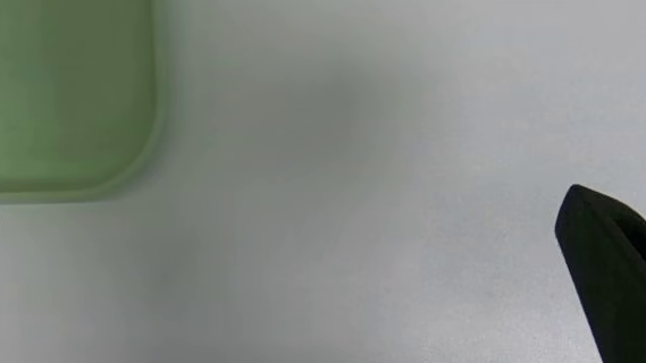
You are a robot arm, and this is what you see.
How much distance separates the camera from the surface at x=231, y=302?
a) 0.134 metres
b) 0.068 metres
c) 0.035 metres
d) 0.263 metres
d
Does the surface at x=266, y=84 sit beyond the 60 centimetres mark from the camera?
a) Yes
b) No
b
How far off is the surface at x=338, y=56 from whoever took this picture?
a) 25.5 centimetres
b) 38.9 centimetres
a
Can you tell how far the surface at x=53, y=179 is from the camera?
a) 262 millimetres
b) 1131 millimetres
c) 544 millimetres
a
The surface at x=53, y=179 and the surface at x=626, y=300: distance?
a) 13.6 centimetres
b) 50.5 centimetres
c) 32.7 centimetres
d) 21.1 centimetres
d
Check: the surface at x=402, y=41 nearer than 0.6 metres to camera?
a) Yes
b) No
a
